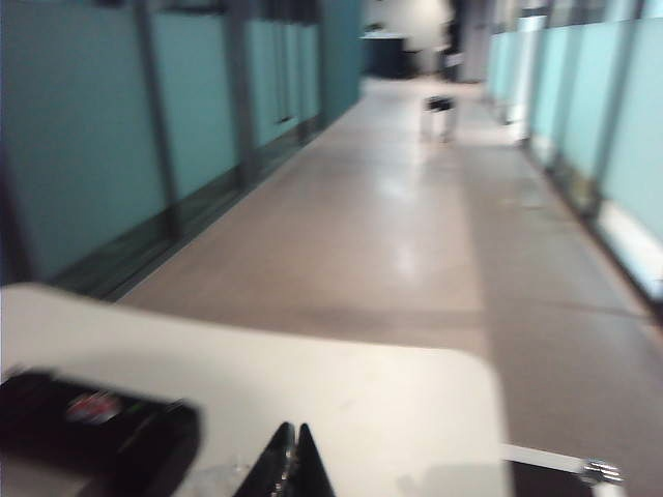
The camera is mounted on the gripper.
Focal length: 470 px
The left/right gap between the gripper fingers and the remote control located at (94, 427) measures 21.8 centimetres to the left.
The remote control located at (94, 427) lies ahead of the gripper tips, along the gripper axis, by 21.7 centimetres.
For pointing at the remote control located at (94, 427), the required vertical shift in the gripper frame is down.
